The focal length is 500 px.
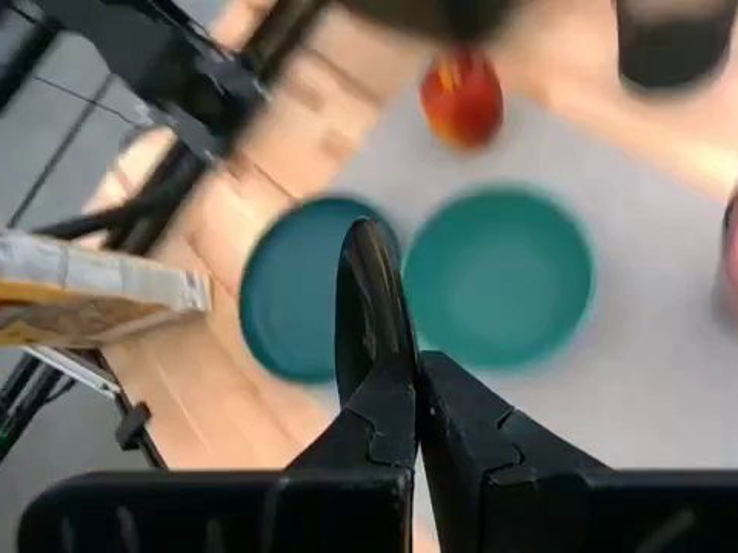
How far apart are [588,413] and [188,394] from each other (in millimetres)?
433

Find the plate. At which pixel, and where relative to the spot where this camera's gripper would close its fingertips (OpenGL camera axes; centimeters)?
[288,292], offset (-9.9, 0.2, -43.2)

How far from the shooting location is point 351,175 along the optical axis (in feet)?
1.82

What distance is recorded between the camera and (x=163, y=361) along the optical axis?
616mm

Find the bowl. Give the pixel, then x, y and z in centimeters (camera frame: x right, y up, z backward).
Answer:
[495,277], at (11.1, -0.1, -43.4)

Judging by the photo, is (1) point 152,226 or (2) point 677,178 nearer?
(2) point 677,178

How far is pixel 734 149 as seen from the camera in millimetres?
387

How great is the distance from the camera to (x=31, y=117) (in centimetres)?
270.9

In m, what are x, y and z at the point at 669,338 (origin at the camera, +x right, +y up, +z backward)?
(0.228, -0.047, -0.374)

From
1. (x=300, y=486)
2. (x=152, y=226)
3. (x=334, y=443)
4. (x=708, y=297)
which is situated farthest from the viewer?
(x=152, y=226)

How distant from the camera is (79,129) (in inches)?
96.82

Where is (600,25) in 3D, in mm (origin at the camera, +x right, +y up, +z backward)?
(217, 235, -463)

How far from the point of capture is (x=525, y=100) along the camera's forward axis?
0.48m

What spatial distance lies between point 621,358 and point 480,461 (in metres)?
0.38

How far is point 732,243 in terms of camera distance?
24.7 centimetres

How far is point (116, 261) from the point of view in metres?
0.49

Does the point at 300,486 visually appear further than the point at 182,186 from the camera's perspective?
No

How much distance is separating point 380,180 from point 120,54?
311mm

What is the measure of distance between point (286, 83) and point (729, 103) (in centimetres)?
47.6
